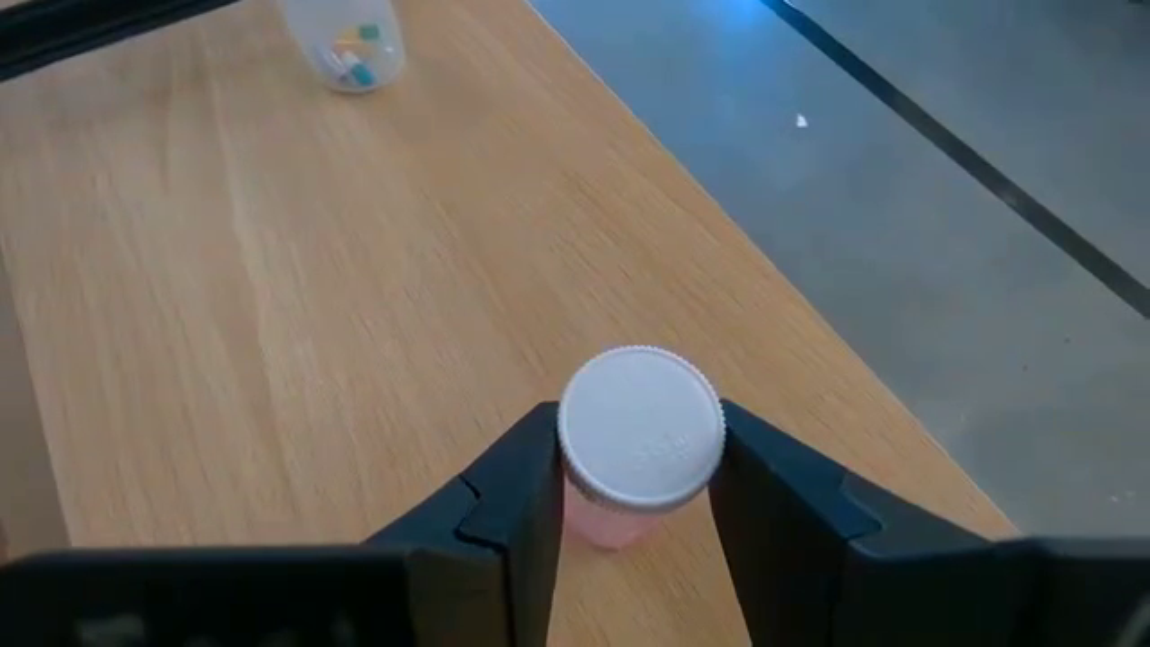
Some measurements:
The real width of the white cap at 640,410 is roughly 1.0 in.
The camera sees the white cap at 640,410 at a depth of 3.6 in.
